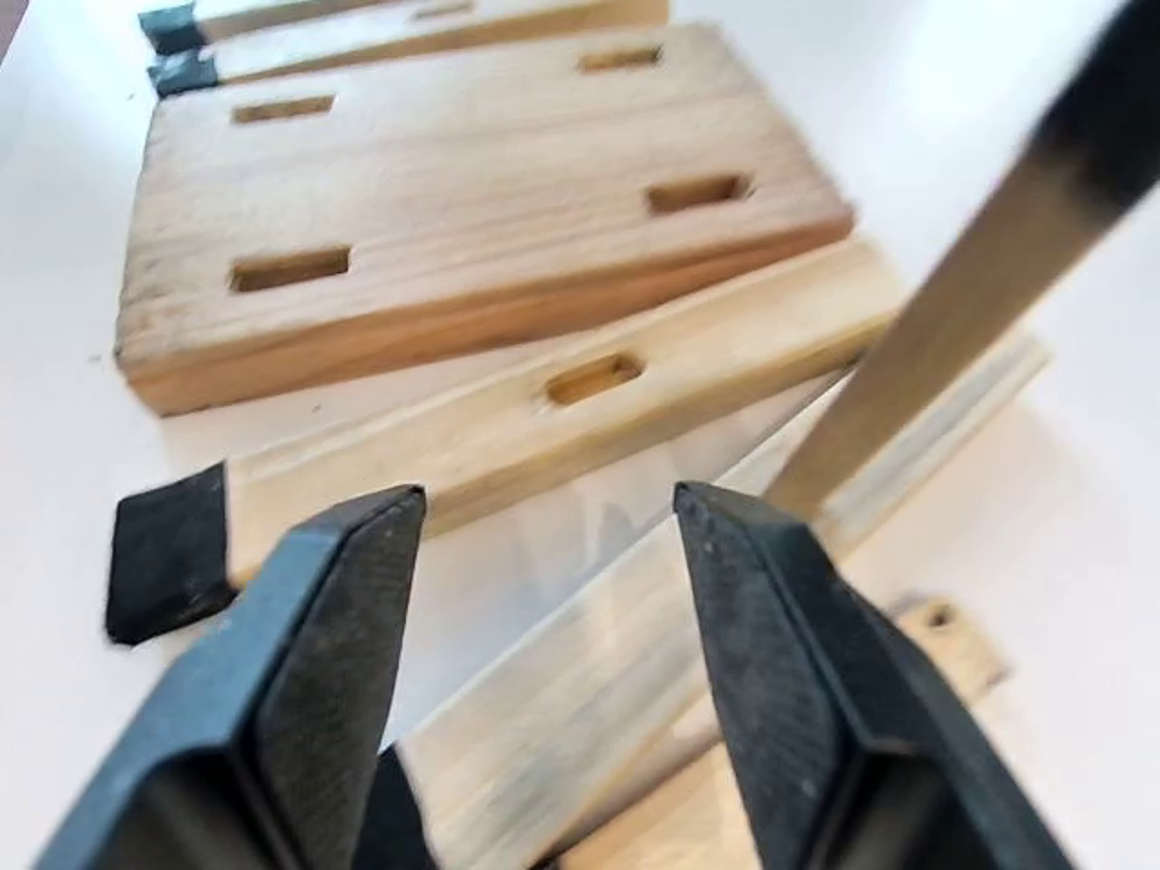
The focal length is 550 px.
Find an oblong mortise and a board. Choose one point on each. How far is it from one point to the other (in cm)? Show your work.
Oblong mortise: pixel (613, 370), depth ≈ 16.4 cm
Board: pixel (339, 225), depth ≈ 17.5 cm
Difference in the image plane ≈ 9.8 cm
Depth difference = 17.5 - 16.4 = 1.1 cm
Total distance = √(difference in the image plane² + depth difference²) = √(9.8² + 1.1²) = 9.9 cm
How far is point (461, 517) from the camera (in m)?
0.149
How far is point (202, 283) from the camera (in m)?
0.163
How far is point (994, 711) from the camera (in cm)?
13.1
